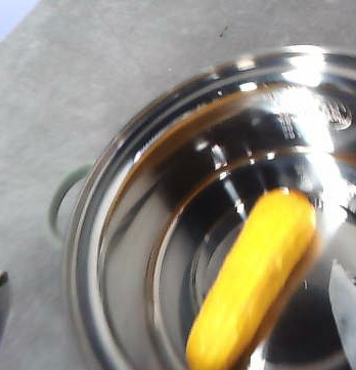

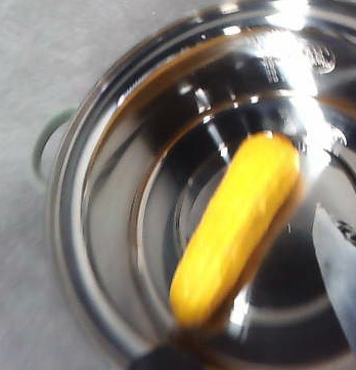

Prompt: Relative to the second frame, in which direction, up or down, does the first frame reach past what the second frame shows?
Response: up

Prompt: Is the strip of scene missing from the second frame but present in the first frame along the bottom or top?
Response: top

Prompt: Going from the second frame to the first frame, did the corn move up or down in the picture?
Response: down

